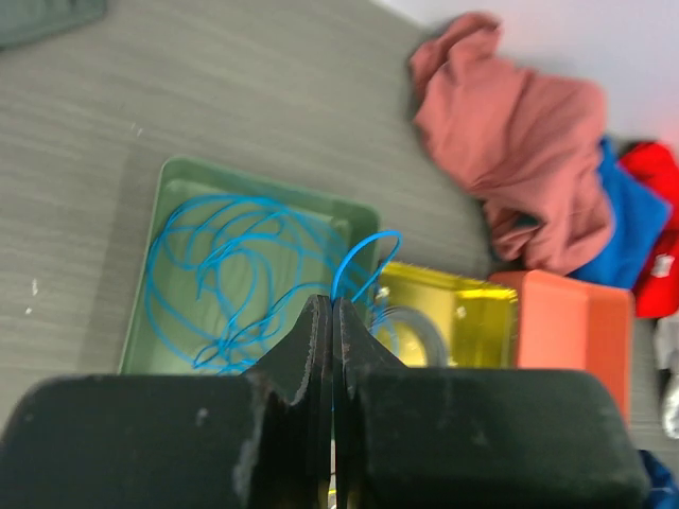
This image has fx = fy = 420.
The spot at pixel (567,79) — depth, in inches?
17.7in
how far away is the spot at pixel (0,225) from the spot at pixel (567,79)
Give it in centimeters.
54.4cm
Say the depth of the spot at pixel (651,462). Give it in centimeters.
53.3cm
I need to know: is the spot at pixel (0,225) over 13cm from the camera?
yes
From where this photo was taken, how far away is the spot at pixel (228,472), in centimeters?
2.9cm
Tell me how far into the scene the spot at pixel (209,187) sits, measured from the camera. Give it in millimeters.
358mm
